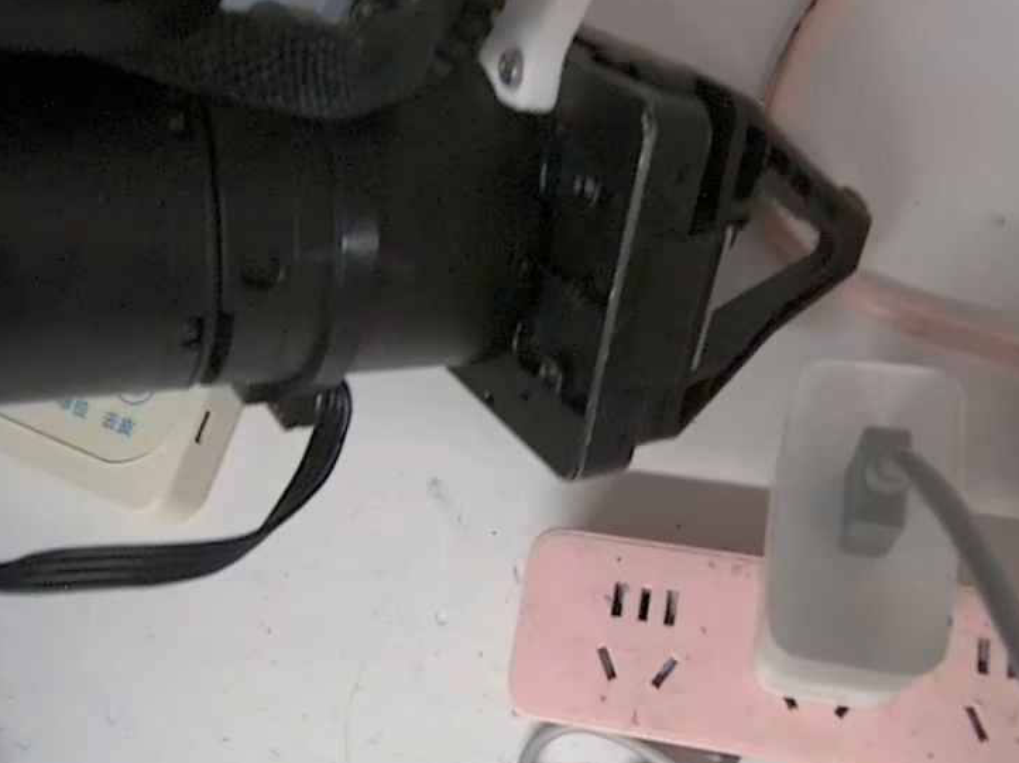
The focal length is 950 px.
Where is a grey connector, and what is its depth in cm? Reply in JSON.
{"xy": [871, 504], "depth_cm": 16.7}
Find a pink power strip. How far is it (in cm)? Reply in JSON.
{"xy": [635, 615], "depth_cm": 22.9}
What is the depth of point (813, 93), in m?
0.268
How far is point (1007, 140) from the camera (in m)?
0.260
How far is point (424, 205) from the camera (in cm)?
15.8
